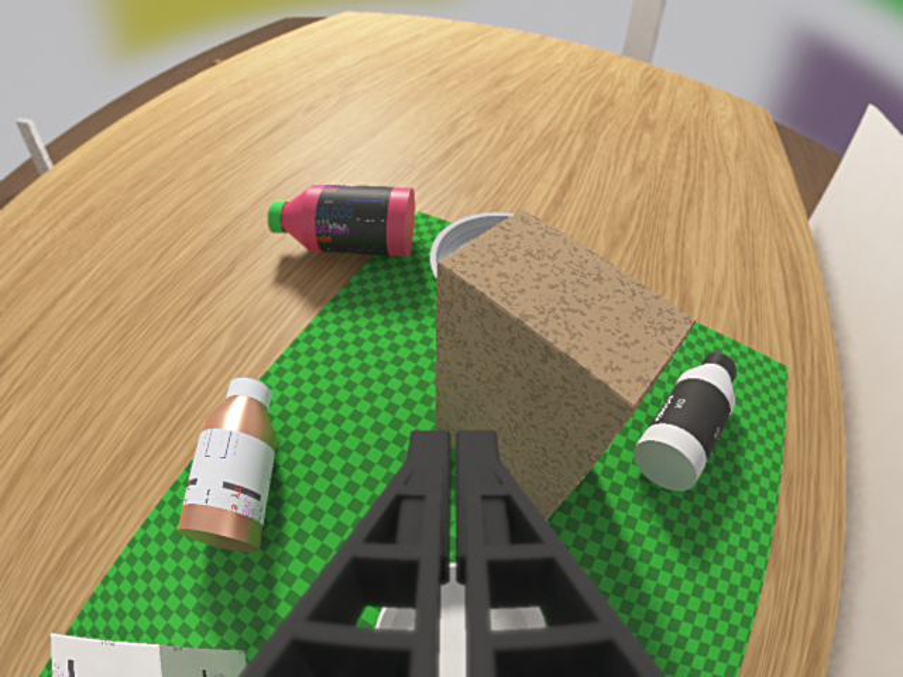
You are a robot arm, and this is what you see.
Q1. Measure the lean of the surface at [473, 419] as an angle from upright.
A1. 0°

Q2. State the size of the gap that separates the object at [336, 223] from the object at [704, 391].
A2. 9.3 inches

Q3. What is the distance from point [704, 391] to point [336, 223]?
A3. 12.2 inches

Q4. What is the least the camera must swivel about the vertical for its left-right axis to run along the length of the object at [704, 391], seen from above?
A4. 47°

